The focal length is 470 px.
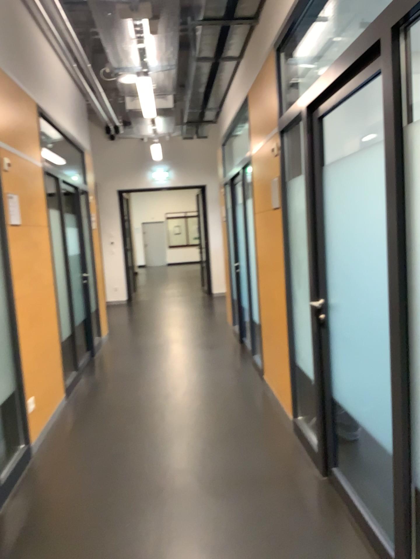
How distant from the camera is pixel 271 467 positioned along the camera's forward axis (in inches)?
111

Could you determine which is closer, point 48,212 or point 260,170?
point 260,170

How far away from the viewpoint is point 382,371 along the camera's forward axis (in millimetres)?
1835

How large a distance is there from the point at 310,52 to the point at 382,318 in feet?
8.27

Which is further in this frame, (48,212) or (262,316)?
(48,212)

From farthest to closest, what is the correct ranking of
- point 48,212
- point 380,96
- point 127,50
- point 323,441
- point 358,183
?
point 127,50
point 48,212
point 323,441
point 358,183
point 380,96

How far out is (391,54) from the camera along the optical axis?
1.54m

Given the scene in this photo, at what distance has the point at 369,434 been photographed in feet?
6.65

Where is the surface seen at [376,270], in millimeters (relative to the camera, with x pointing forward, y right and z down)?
(1806, 635, -27)

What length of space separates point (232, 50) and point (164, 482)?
3467 mm

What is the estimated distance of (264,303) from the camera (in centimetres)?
355

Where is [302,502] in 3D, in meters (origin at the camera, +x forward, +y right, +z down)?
(2.44, 0.47, 1.17)

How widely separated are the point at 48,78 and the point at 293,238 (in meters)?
2.92

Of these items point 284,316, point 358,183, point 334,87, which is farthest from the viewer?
point 284,316

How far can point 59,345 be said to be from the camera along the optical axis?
13.9 feet

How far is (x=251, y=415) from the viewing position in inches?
142

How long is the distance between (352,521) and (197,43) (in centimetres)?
401

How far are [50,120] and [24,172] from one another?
138 cm

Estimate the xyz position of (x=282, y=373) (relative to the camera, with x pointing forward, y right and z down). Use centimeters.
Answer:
(355, 54, 72)

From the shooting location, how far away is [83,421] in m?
3.70

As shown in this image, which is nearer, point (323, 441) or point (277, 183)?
point (323, 441)

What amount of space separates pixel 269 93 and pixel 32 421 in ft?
9.78

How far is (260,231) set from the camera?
3410 millimetres
